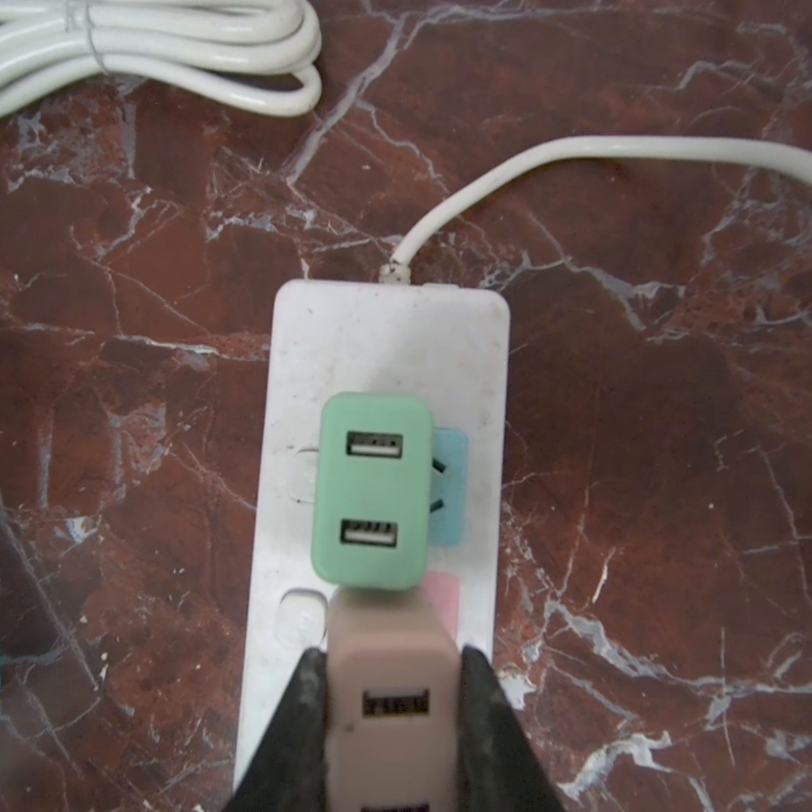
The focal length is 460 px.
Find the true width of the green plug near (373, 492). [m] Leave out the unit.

0.025

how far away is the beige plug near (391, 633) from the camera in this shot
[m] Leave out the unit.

0.086

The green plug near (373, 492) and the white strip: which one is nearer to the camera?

green plug

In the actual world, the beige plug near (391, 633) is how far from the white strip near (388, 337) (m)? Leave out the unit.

0.088

